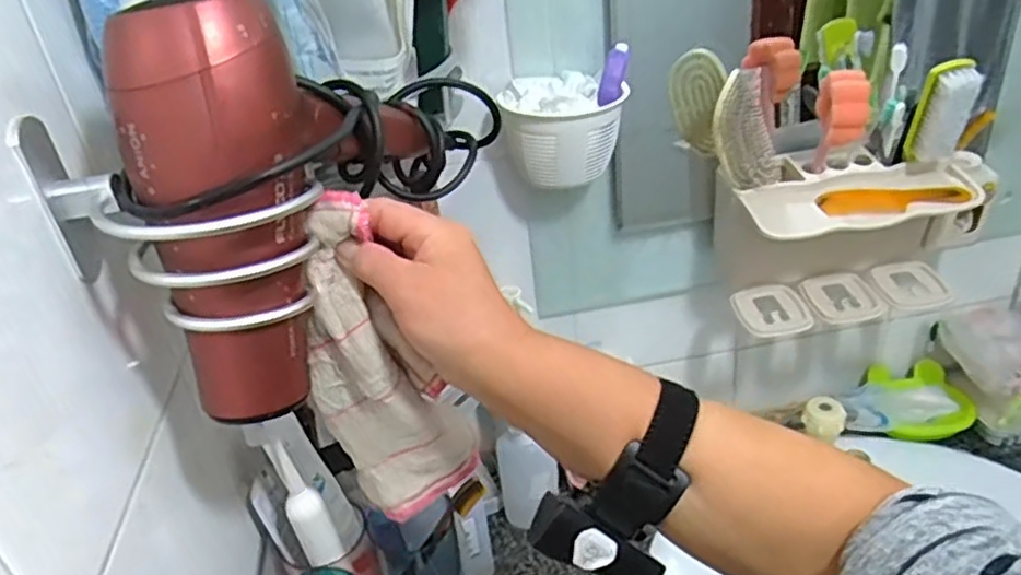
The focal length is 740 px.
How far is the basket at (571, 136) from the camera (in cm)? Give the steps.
Opposite edges: (497, 97), (628, 96)
Physical size ≈ 12.2 cm
Apparent size = √((628 − 497)² + (97 − 96)²) = 131 px
Depth = focal length × physical size / apparent size = 740 × 12.2 / 131 = 68.9 cm
